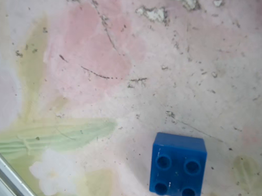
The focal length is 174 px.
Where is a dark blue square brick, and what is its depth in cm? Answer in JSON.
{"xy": [178, 167], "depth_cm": 10.2}
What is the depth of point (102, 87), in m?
0.122
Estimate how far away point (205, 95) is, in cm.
11.0
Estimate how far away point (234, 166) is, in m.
0.116
